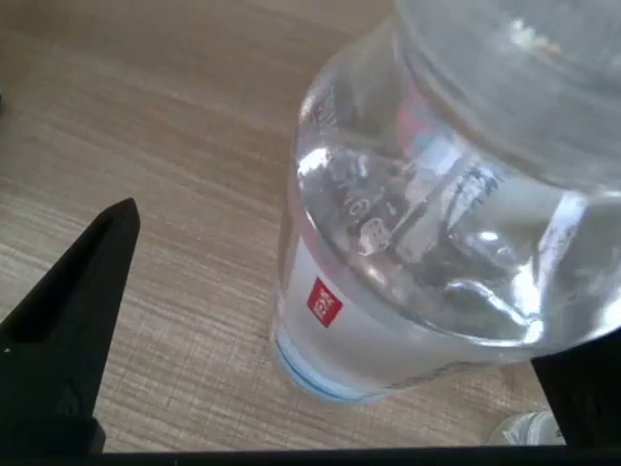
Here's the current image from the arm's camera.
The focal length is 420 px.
> If you measured from the camera, would the surface at x=307, y=40 or the surface at x=249, y=304 be closer?
the surface at x=249, y=304
> I need the actual distance from the surface at x=258, y=269 to the surface at x=289, y=412, not the on-screen one. (in centimeters)
Roughly 7.0 centimeters.
> Distance of the surface at x=289, y=412 from the lens? (in centimeters)
Close to 19.3 centimeters.
